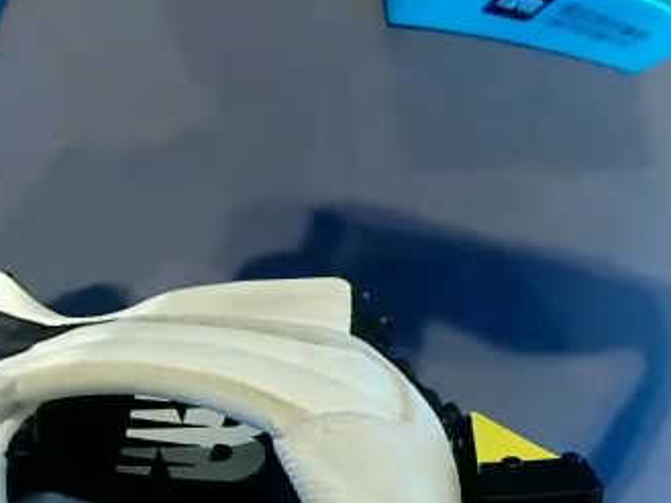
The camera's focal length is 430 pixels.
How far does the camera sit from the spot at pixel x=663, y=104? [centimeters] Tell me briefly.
The range from the camera to the spot at pixel x=663, y=104 is 45.8 cm.
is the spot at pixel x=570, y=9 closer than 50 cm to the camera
Yes.
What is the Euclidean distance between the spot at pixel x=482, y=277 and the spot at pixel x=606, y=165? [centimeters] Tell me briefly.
The distance from the spot at pixel x=482, y=277 to the spot at pixel x=606, y=165 is 22.1 cm.
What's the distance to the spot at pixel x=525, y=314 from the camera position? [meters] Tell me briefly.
In this image, the depth of the spot at pixel x=525, y=314 is roughly 0.367 m.
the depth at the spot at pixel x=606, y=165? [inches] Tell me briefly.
The distance between the lens and the spot at pixel x=606, y=165 is 16.2 in.
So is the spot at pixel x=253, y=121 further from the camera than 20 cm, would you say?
Yes.
